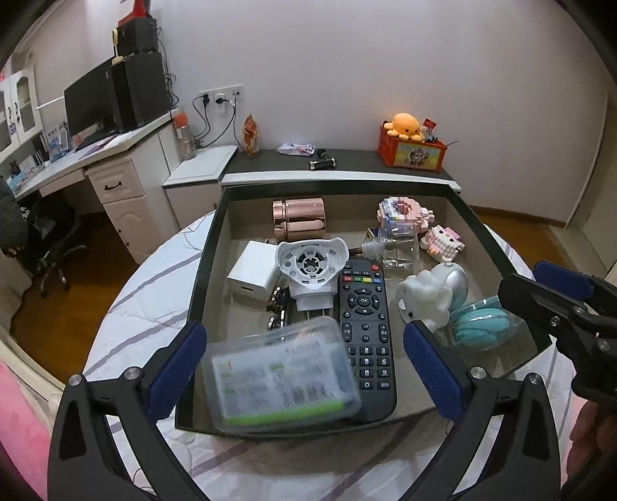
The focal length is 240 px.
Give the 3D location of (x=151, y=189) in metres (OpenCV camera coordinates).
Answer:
(-0.677, -0.289, 0.881)

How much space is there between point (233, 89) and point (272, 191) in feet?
3.678

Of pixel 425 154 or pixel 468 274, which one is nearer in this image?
pixel 468 274

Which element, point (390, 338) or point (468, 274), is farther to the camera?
point (468, 274)

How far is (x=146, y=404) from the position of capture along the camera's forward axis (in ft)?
0.173

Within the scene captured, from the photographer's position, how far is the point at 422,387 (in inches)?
5.83

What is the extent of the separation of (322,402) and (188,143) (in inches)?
52.45

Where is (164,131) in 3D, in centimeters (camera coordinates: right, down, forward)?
(-67.8, -60.3, 90.9)

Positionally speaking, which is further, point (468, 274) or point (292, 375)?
point (468, 274)

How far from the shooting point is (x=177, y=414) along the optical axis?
0.306ft

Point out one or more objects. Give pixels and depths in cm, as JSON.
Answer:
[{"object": "tray", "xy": [208, 247], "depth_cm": 18.8}]

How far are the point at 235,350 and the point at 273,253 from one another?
10.5 centimetres

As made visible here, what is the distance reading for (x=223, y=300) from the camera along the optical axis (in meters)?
0.203

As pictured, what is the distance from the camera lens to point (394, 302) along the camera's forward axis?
20.4cm

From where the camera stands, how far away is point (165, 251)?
25.4 cm

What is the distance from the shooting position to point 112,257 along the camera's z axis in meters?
1.213

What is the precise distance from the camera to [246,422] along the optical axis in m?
0.100

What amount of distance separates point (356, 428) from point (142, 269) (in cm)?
26.7
